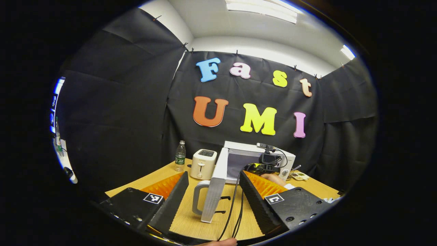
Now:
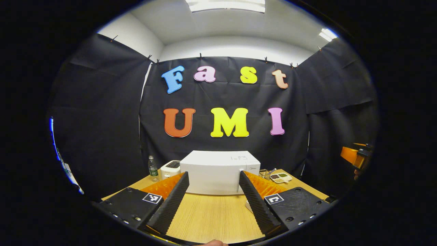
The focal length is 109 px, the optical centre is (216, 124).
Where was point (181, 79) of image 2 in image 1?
[216, 70]
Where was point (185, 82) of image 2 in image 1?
[220, 74]
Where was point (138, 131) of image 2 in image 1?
[163, 115]
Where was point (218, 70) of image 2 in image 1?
[253, 68]
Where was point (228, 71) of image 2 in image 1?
[262, 71]
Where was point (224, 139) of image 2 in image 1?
[252, 135]
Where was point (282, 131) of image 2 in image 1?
[303, 135]
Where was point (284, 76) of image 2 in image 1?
[309, 85]
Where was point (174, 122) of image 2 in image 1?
[205, 110]
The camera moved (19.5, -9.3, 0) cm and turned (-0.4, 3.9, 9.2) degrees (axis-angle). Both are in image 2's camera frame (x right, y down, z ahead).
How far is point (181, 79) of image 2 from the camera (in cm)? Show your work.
Match in image 1: (216, 70)
Lens distortion: too large to triangulate
Estimated depth ≈ 98.4 cm
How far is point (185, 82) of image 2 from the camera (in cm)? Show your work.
Match in image 1: (220, 74)
Lens distortion: too large to triangulate
Estimated depth ≈ 98.5 cm
